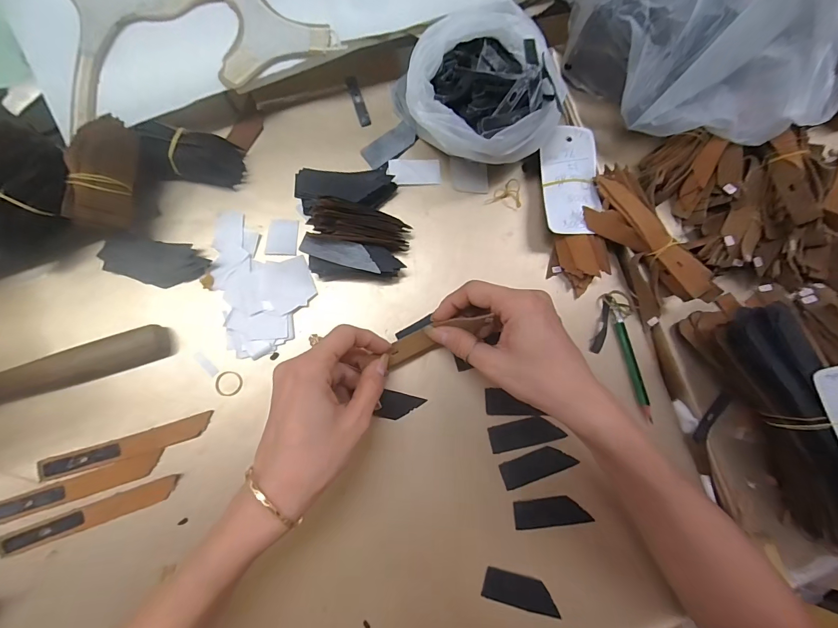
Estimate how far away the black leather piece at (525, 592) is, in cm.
30.3
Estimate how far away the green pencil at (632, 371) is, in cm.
33.8
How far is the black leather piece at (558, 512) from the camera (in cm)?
31.5
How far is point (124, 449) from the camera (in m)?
0.294
